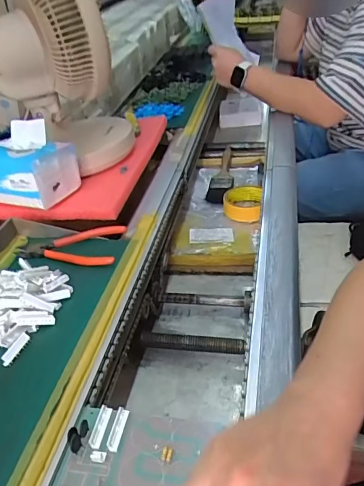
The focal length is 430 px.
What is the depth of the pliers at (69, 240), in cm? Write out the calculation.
Opposite edges: (18, 253), (126, 232)
Physical size parallel to the image plane: about 14.9 cm
Size in the image = sqrt((126 - 18)^2 + (253 - 232)^2) = 110 px
Distance = focal length * physical size / size in the image = 430 * 14.9 / 110 = 58.2 cm
